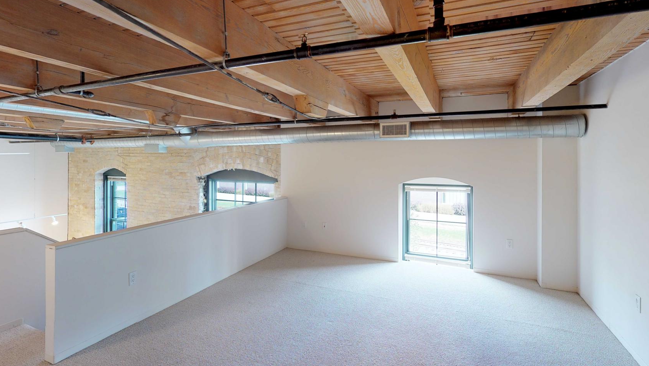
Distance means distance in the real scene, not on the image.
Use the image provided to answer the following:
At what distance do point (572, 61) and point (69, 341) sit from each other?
4238mm

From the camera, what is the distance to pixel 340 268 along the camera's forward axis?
15.5 ft

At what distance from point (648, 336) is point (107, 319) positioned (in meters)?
4.58

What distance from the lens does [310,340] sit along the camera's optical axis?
278cm

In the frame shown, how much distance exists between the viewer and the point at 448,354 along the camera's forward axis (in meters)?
2.55

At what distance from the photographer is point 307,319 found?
316cm

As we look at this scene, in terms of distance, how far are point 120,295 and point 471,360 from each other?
130 inches

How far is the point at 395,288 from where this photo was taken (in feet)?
12.9

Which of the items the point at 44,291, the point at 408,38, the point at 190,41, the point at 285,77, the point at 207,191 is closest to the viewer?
the point at 408,38

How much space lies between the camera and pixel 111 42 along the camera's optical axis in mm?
1953

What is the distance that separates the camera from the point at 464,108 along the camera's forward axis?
4260 mm

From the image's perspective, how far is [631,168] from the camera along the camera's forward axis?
8.14 feet

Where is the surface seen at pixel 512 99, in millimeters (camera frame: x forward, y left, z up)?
(3599, -2200, 950)

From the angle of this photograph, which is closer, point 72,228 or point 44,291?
point 44,291

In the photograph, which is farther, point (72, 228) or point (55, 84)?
point (72, 228)

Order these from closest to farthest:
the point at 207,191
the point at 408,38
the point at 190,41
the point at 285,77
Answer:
1. the point at 408,38
2. the point at 190,41
3. the point at 285,77
4. the point at 207,191

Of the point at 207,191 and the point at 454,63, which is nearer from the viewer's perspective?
the point at 454,63

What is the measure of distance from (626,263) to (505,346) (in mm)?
1249

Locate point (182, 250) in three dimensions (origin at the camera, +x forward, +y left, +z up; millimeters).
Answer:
(3721, 1696, -824)

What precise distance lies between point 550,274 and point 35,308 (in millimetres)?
6149

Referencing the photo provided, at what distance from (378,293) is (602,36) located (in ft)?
10.4

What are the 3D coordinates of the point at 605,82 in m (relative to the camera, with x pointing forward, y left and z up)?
(2.95, -2.71, 0.95)

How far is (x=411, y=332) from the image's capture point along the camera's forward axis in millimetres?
2901
